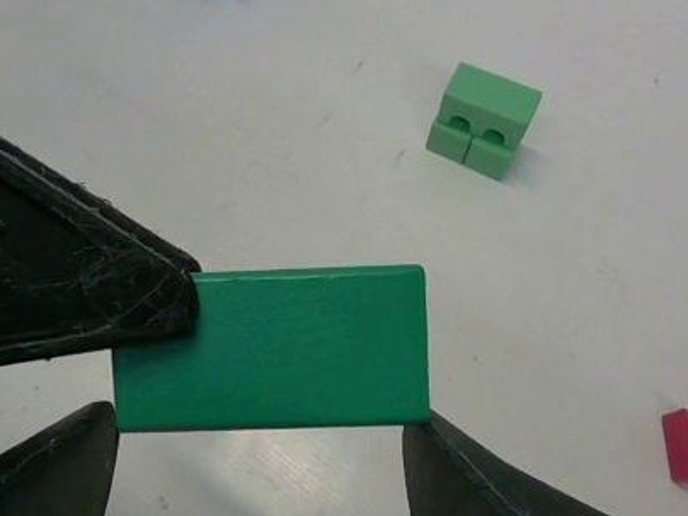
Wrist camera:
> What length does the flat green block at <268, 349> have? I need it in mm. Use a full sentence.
The length of the flat green block at <268, 349> is about 59mm.
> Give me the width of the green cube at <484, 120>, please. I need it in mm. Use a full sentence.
The real width of the green cube at <484, 120> is roughly 58mm.
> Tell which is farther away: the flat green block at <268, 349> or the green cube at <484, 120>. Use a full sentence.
Of the flat green block at <268, 349> and the green cube at <484, 120>, the one sitting further away is the green cube.
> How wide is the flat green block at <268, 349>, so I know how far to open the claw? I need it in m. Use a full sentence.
The breadth of the flat green block at <268, 349> is about 0.029m.
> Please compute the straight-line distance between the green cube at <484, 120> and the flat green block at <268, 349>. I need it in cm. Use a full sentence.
A straight line from the green cube at <484, 120> to the flat green block at <268, 349> would be 38.0cm long.
